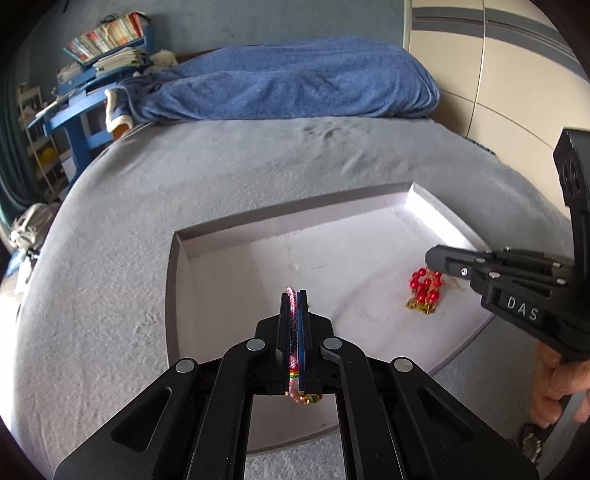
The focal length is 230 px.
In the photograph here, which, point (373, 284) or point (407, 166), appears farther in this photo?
point (407, 166)

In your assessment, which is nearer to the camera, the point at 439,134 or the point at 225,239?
the point at 225,239

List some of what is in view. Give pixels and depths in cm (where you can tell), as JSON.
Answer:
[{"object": "grey bedspread", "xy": [258, 166], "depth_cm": 36.9}, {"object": "earring", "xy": [424, 290], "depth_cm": 16.8}, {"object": "blue blanket", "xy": [295, 85], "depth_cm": 68.1}, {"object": "pink braided cord bracelet", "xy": [291, 321]}, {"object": "shallow white tray", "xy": [229, 236], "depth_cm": 21.8}]

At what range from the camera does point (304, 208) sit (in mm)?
232

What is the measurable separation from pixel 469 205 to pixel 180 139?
69.6 centimetres

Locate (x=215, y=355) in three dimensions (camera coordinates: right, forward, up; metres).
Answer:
(-0.059, 0.146, -0.082)

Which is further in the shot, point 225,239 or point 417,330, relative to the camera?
point 225,239

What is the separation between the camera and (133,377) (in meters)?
0.123

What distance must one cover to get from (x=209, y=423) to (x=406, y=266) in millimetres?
215

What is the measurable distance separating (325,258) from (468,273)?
13.1cm

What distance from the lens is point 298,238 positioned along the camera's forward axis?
23.7 cm

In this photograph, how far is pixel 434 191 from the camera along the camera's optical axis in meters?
0.331

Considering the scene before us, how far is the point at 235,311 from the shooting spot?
0.175 meters

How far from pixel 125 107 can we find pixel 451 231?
3.205ft

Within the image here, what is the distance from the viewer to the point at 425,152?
483 mm

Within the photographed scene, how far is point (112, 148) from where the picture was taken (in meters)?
0.436

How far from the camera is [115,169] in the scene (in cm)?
37.8

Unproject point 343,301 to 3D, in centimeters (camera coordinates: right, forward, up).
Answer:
(4.1, 18.4, -4.8)
